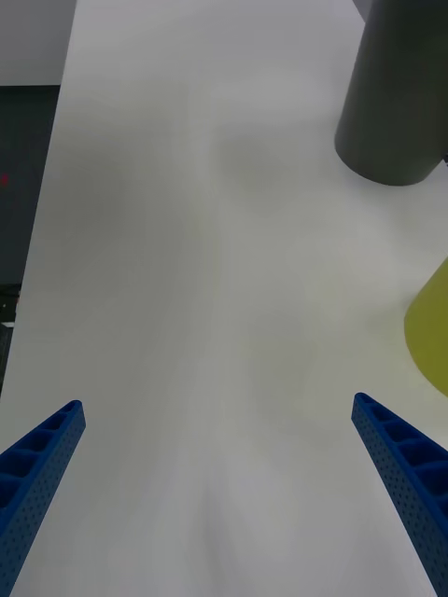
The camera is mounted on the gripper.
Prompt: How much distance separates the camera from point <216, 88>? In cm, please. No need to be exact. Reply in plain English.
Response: Relative to the camera, point <216, 88> sits at a depth of 61 cm.

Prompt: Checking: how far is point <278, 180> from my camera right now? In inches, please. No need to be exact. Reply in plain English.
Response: The estimated depth of point <278, 180> from the camera is 21 in.

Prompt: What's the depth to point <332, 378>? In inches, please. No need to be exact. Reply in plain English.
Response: The camera sees point <332, 378> at a depth of 15 in.

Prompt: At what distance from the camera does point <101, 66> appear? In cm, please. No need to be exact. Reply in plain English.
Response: Along the camera's viewing axis, point <101, 66> is 62 cm out.

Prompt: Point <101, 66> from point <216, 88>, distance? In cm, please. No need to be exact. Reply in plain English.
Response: Measured point to point, point <101, 66> and point <216, 88> are 20 cm apart.

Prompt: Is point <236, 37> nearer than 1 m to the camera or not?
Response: Yep

